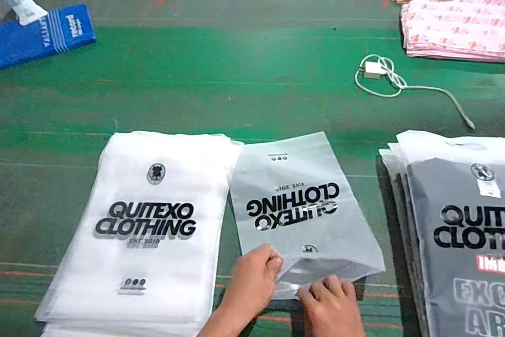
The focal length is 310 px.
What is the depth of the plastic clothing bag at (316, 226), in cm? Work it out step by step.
Opposite edges: (251, 143), (294, 299)
Physical size ≈ 31.9 cm
Size in pixels = √((294 − 251)² + (299 − 143)²) = 162 px
Depth = focal length × physical size ÷ size in pixels = 310 × 31.9 ÷ 162 = 61.0 cm
